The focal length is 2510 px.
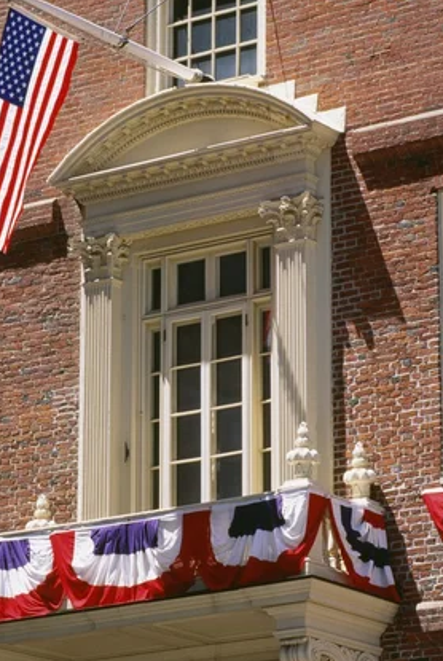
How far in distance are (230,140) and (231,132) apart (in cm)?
14

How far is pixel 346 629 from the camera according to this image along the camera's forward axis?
22.2 meters

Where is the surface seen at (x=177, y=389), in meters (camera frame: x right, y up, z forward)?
(-0.43, -0.58, 24.58)

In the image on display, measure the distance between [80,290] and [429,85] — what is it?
420 centimetres

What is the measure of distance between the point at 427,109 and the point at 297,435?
338cm

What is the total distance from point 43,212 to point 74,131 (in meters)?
0.91

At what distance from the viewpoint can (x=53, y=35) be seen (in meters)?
24.9

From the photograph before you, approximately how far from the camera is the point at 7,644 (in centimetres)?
2328

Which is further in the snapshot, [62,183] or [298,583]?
[62,183]

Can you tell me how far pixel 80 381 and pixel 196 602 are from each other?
3713mm

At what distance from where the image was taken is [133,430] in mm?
24499

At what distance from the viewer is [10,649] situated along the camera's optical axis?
925 inches

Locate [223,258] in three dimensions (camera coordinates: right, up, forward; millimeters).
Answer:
(24, 706, 24732)

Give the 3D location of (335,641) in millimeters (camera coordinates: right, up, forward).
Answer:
(997, -2719, 22003)

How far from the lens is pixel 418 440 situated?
22924 mm

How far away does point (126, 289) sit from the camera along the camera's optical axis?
24977 mm

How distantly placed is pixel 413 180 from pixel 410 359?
1.73m

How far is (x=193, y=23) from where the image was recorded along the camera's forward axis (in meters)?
25.8

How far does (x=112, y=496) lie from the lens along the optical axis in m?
24.2
